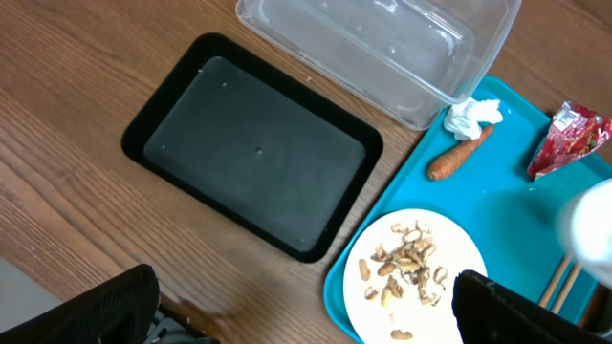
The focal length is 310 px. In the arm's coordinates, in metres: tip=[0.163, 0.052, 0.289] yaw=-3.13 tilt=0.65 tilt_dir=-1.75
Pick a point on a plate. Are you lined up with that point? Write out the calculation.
Plate: at (427, 320)
Spot straight below the gripper: (270, 242)
Error right in the picture ≈ 0.197 m
Error up in the picture ≈ -0.095 m
Picture right, in the arm's axes = (cos(yaw), sin(yaw)) = (cos(-3.13), sin(-3.13)) = (-1.000, -0.012)
Picture up, in the arm's axes = (-sin(yaw), cos(yaw)) = (0.012, -1.000)
Move = error right × picture right + error up × picture up = 0.197 × (-1.000, -0.012) + (-0.095) × (0.012, -1.000) = (-0.198, 0.093) m
Goal = tip + move = (0.163, 0.052) + (-0.198, 0.093) = (-0.035, 0.145) m
Length of the move = √((-0.198)² + 0.093²) = 0.219 m
Lined up (within 0.02 m)? 0.219 ≥ 0.02, so no
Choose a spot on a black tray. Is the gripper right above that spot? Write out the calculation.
Black tray: at (234, 132)
Spot straight below the gripper: (270, 242)
Error right in the picture ≈ -0.049 m
Error up in the picture ≈ 0.139 m
Picture right, in the arm's axes = (cos(yaw), sin(yaw)) = (cos(-3.13), sin(-3.13)) = (-1.000, -0.012)
Picture up, in the arm's axes = (-sin(yaw), cos(yaw)) = (0.012, -1.000)
Move = error right × picture right + error up × picture up = -0.049 × (-1.000, -0.012) + 0.139 × (0.012, -1.000) = (0.051, -0.138) m
Goal = tip + move = (0.163, 0.052) + (0.051, -0.138) = (0.214, -0.086) m
Length of the move = √(0.051² + (-0.138)²) = 0.147 m
Lined up (within 0.02 m)? 0.147 ≥ 0.02, so no
